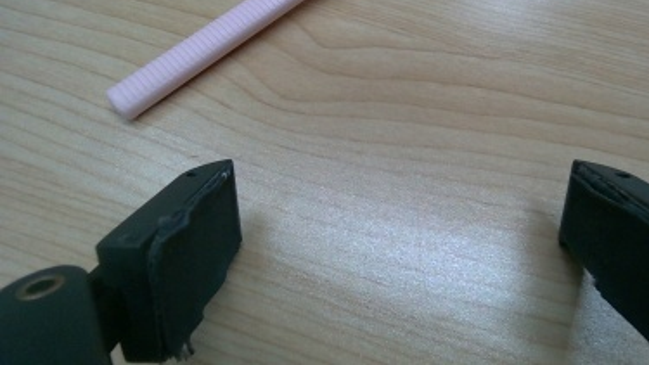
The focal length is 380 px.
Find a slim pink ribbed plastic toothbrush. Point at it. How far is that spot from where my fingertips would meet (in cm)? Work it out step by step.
Where the fingertips would meet: at (396, 179), depth ≈ 11.2 cm
Slim pink ribbed plastic toothbrush: at (234, 23), depth ≈ 13.0 cm
Forward = object depth − fingertip depth = 13.0 − 11.2 = 1.8 cm
Right of the fingertips ≈ -5.4 cm
Down from the fingertips ≈ -5.3 cm
Straight-line distance = √(forward² + right² + down²) = √(1.8² + (-5.4)² + (-5.3)²) = 7.8 cm
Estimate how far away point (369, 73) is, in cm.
12.8
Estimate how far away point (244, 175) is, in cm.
11.0
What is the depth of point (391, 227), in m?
0.10
